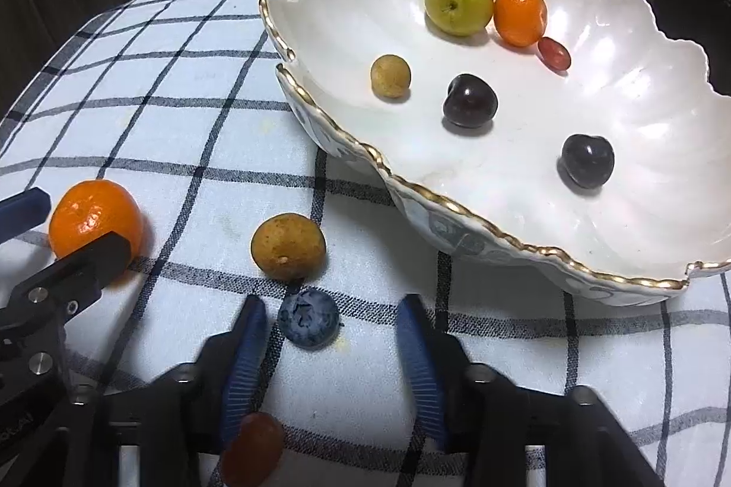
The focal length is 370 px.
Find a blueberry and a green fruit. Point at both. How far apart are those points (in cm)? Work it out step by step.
Blueberry: pixel (307, 320), depth ≈ 11.8 cm
Green fruit: pixel (458, 2), depth ≈ 19.6 cm
Difference across the image ≈ 18.9 cm
Depth difference = 19.6 − 11.8 = 7.8 cm
Distance = √(difference across the image² + depth difference²) = √(18.9² + 7.8²) = 20.4 cm
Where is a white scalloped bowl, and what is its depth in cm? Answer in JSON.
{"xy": [505, 239], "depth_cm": 7.6}
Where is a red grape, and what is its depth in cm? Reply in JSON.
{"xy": [254, 449], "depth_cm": 9.2}
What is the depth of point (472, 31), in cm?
21.0
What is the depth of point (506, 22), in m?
0.204
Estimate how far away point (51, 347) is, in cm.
6.8
